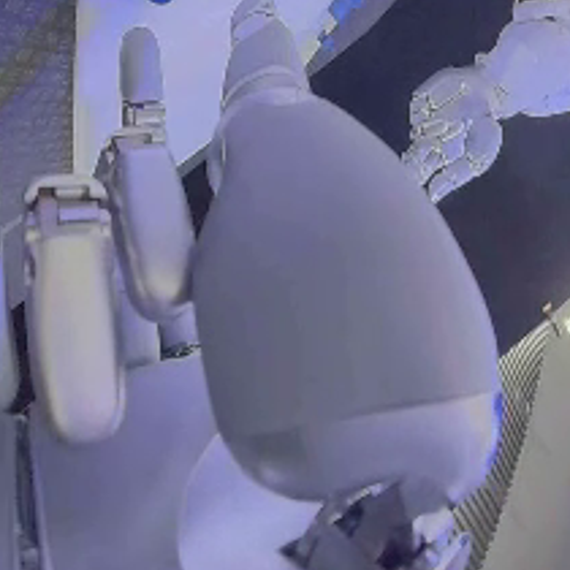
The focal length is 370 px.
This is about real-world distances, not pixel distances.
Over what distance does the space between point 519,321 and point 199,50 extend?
4.297 ft

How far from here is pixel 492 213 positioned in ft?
3.542

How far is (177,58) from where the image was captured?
0.606 feet

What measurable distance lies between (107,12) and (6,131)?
0.220 feet

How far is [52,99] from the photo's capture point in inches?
5.25

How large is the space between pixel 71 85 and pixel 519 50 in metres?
0.465

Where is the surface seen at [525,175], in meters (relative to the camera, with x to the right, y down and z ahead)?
(0.759, -0.216, 1.013)

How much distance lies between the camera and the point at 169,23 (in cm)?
14.9

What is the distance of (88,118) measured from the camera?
16.4cm

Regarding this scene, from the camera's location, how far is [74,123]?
161mm

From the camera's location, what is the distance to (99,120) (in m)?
0.172

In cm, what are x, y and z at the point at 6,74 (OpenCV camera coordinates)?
(-10.5, -5.7, 10.0)

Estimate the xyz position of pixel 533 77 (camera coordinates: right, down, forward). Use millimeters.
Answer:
(306, -169, 357)

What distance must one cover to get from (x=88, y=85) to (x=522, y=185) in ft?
4.033

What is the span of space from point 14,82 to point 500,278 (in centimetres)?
131.3

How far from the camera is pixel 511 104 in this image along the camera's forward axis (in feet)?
1.268

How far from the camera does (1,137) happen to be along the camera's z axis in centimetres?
12.5
